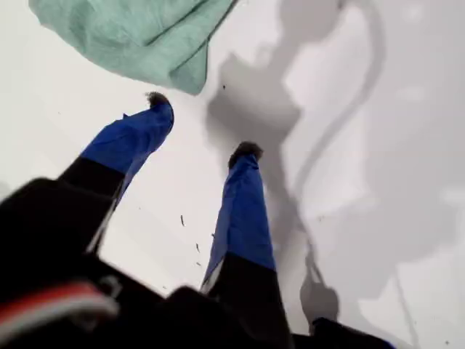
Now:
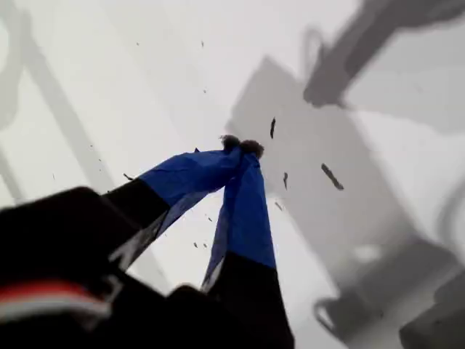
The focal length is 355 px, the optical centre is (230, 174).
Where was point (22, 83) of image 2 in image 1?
out of view
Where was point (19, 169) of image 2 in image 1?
out of view
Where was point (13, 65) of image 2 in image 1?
out of view
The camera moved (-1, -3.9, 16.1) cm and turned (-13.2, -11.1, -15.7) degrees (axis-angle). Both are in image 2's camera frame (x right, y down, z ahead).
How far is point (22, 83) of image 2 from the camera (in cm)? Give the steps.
Match in image 1: out of view, so can't triangulate
Estimated depth ~ 30.7 cm
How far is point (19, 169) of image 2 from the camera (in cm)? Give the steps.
Match in image 1: out of view, so can't triangulate
Estimated depth ~ 35.3 cm
